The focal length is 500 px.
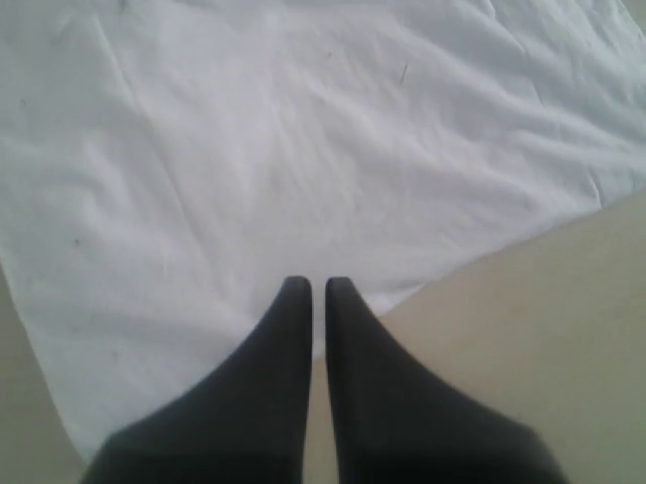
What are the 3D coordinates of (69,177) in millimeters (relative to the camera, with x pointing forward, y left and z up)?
(273, 137, 22)

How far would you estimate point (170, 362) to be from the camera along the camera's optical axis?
0.918 ft

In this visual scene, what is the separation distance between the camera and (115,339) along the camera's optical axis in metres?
0.273

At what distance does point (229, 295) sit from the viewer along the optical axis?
28.8 centimetres

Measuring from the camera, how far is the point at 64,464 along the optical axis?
0.260 meters

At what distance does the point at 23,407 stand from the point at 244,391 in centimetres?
24.8

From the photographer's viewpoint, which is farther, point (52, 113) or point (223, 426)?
point (52, 113)

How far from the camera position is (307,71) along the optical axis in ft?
1.010

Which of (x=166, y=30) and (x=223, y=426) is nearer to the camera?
(x=223, y=426)

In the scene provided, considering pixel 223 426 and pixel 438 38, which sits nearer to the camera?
pixel 223 426

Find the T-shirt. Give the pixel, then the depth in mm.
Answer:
[304,151], 303 mm

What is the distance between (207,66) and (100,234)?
11.4cm

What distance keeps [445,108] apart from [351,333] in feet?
0.775

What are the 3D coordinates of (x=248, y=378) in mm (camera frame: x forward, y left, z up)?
(76, 11, -24)

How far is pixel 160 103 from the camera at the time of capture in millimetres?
280

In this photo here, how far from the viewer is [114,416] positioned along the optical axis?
26.5cm

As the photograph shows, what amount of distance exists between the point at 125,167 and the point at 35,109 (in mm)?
55

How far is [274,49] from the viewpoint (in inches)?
11.99
